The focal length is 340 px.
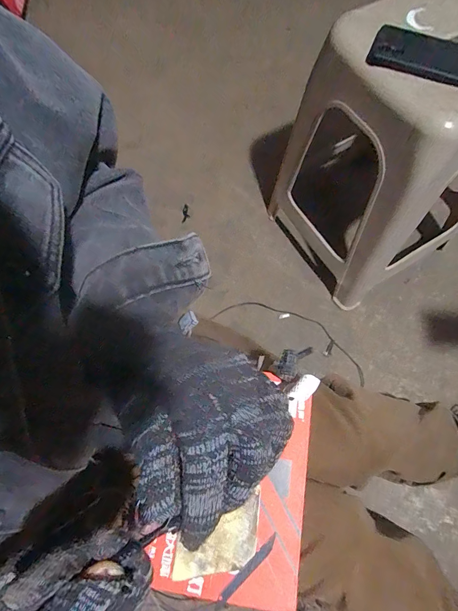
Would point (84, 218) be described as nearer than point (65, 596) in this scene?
No

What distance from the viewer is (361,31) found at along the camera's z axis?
529mm

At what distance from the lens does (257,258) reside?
90.3 cm

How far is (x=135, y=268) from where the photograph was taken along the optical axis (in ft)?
0.84

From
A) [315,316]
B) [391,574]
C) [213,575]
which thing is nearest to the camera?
[213,575]

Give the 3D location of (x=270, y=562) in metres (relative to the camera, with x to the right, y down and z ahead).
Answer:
(0.038, 0.235, 0.290)

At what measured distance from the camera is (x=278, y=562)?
0.949 feet

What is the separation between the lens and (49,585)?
0.517ft

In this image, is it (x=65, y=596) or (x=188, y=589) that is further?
(x=188, y=589)

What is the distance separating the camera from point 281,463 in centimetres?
32.4

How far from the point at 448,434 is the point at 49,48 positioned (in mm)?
691

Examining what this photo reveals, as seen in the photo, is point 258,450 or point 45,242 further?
point 45,242

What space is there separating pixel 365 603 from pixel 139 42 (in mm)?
1891

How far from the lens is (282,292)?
86.4cm

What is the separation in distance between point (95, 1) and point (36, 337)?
5.993 ft

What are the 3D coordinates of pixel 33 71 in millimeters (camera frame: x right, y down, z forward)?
(-130, -155, 250)

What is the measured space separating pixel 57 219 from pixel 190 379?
0.13 m

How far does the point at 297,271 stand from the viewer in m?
0.88

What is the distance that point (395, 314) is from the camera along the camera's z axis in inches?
32.85

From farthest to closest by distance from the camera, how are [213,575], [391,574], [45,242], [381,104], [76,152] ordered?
[381,104], [391,574], [213,575], [76,152], [45,242]

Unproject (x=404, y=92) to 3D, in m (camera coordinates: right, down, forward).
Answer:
(0.245, -0.290, 0.482)

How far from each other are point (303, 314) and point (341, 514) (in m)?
0.52

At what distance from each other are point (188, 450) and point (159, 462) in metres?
0.02
